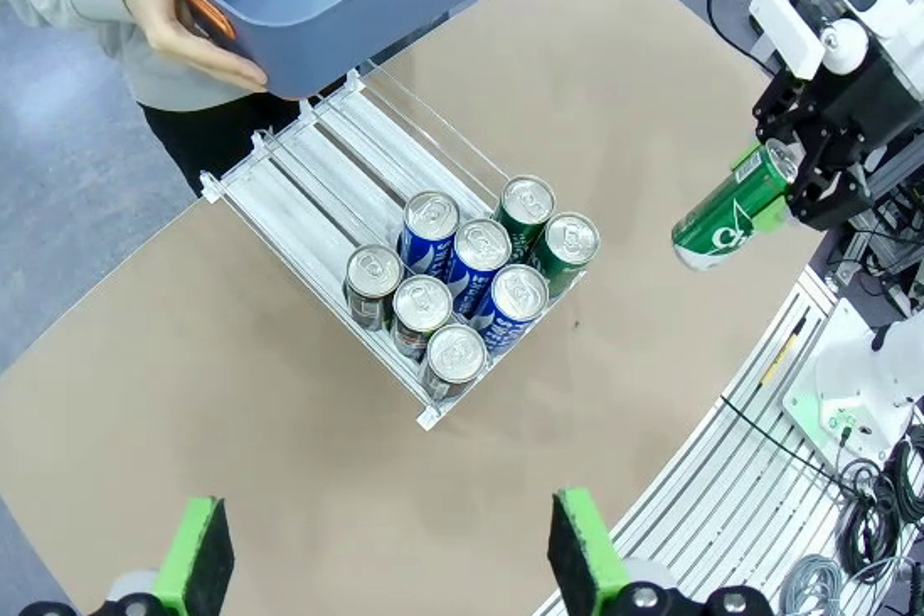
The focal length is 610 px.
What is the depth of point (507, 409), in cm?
63.0
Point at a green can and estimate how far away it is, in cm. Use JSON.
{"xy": [569, 243], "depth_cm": 53.3}
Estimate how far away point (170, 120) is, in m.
0.78
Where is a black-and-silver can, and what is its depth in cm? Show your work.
Location: (424, 298)
Edges: (395, 297), (438, 329)
Span in pixels = √((438 - 395)² + (329 - 297)²) = 54 px
Real span ≈ 4.7 cm
Depth = focal length · real span / span in pixels = 610 · 4.7 / 54 = 53.1 cm
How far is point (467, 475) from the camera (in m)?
0.61
